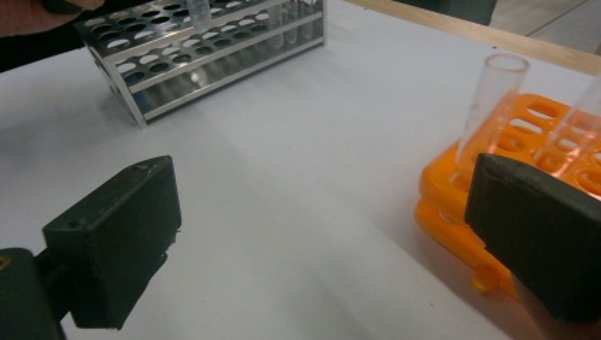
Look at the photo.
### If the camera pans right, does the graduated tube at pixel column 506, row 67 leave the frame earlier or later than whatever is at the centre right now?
later

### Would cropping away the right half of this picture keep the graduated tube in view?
no

